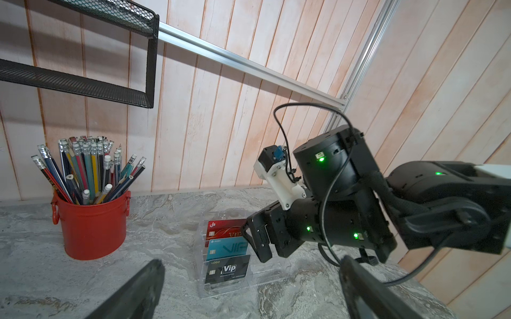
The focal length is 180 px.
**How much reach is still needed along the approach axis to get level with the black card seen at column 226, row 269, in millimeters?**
roughly 154 mm

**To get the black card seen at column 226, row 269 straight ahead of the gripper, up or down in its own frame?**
down

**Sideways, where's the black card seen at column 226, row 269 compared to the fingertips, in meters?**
left 0.047 m

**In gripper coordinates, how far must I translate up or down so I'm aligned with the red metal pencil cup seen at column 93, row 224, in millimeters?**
down 121 mm

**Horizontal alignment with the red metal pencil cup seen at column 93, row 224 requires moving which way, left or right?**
left

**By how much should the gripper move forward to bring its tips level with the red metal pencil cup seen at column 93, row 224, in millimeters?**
roughly 151 mm

